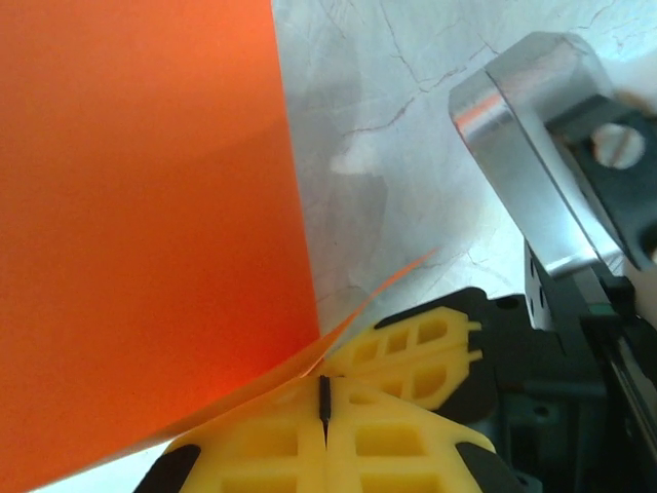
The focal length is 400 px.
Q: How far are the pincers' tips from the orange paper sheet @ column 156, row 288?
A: 4.5 cm
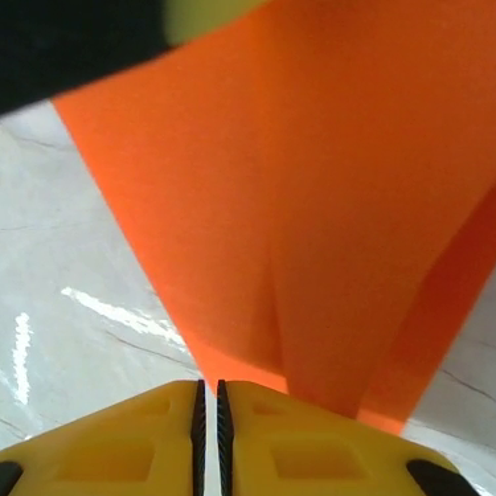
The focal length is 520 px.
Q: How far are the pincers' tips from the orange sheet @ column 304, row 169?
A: 4.6 cm
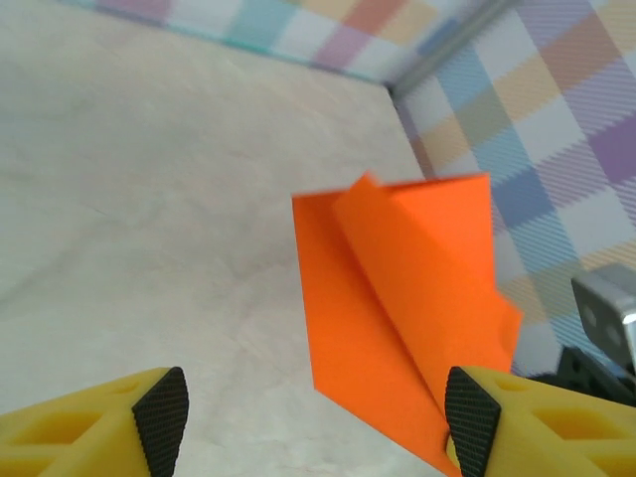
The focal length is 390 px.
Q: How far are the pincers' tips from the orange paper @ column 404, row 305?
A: 8.5 cm
